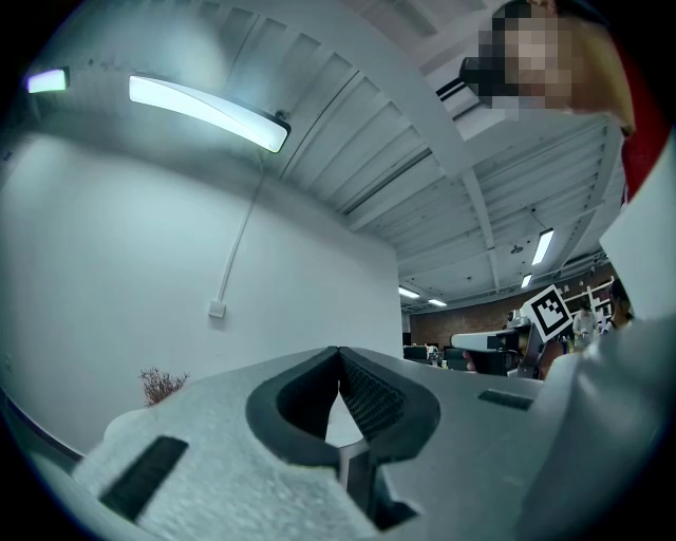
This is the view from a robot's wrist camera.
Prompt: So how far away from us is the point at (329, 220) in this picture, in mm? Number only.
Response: 1685

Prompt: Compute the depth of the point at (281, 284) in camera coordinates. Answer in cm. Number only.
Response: 114.3

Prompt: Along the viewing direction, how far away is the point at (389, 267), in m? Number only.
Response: 2.174

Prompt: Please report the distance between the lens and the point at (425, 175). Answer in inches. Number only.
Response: 44.2

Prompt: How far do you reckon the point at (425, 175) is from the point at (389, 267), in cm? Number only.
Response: 130.2

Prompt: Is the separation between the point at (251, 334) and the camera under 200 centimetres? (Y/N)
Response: Y

